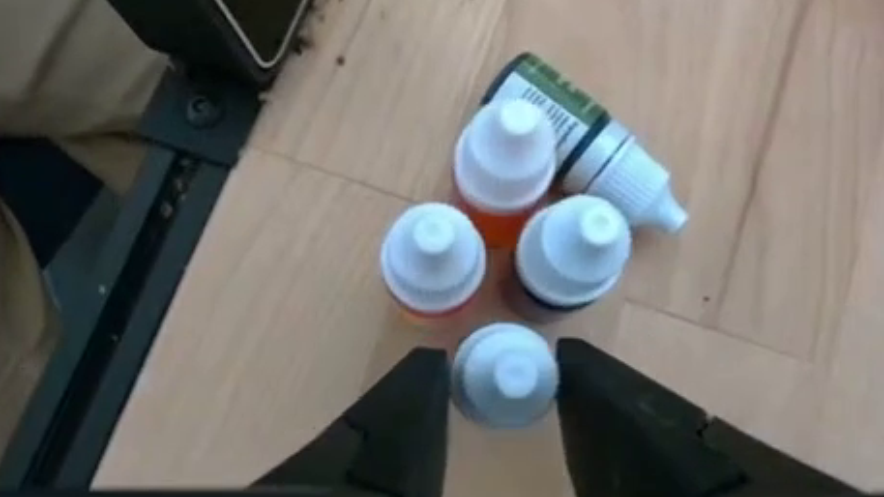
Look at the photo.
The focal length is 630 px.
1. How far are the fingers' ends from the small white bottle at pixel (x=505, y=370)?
About 0.7 inches.
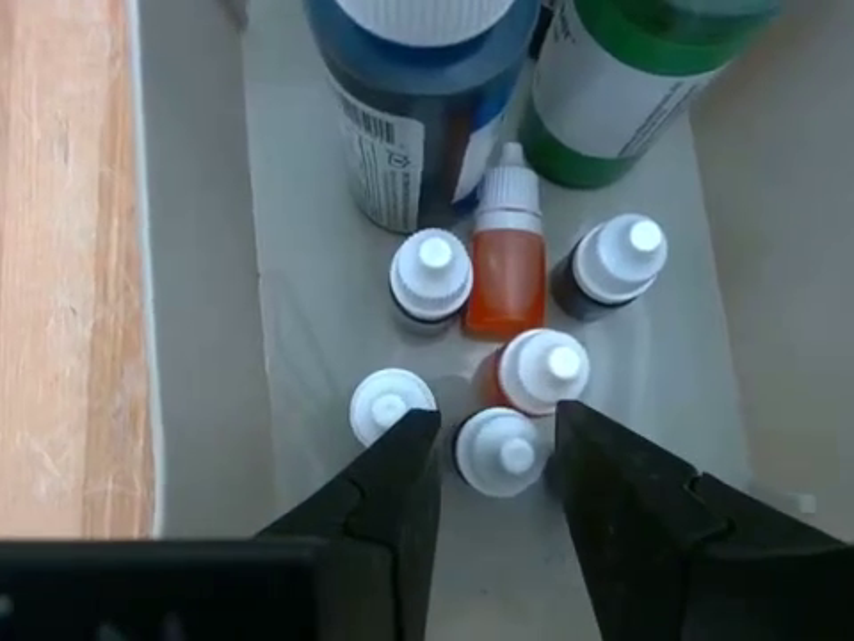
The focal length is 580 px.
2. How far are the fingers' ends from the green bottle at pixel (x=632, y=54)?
About 2.7 inches.
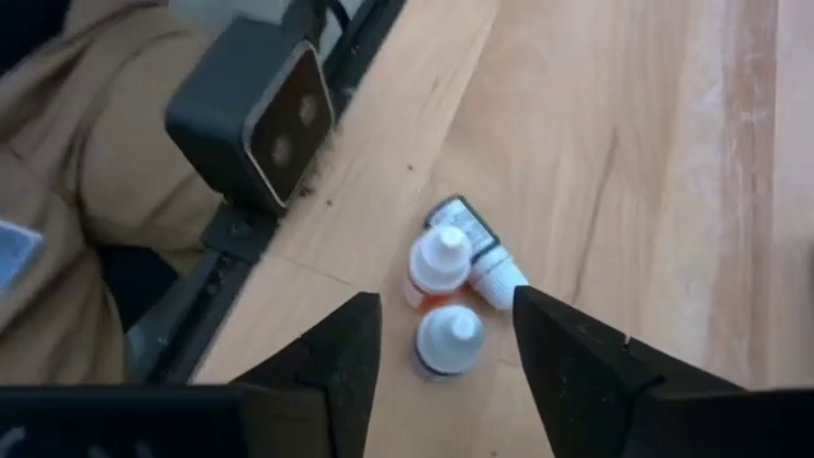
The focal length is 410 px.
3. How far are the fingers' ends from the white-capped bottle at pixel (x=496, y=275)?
About 1.2 inches.
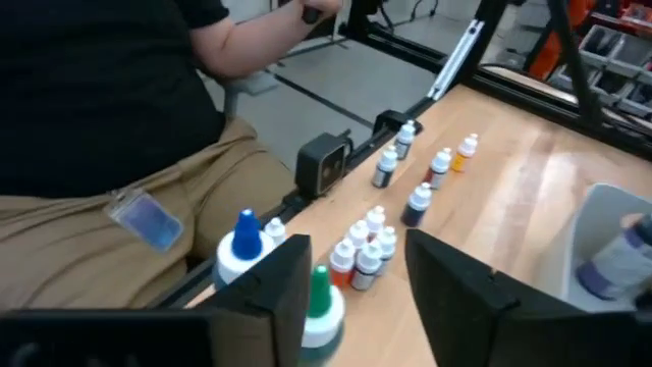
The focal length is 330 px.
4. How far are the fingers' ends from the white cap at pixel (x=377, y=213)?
About 6.1 inches.
